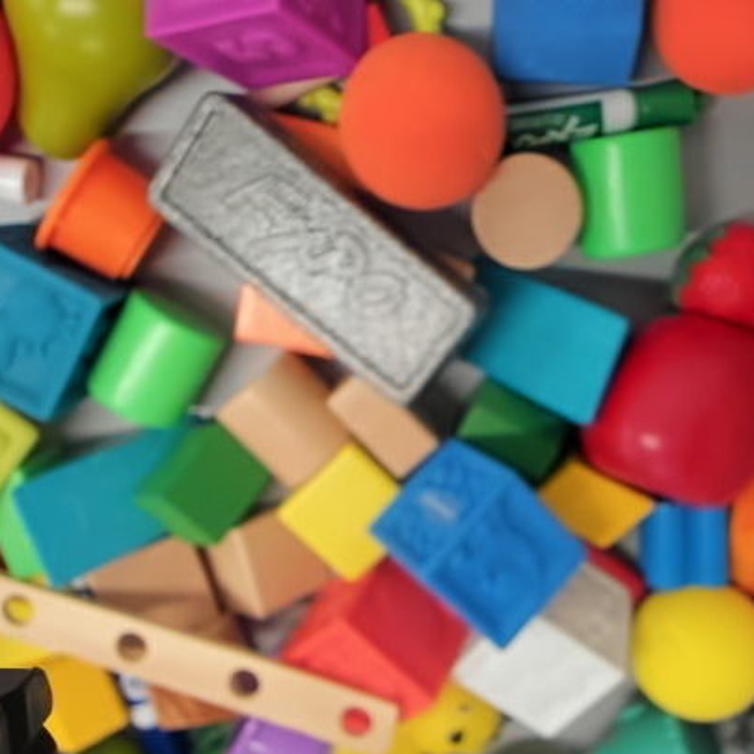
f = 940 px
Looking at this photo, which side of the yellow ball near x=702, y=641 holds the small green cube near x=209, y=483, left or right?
left
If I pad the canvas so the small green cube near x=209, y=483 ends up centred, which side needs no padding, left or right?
right
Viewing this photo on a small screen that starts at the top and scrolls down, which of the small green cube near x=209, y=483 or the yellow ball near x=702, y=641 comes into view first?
the small green cube
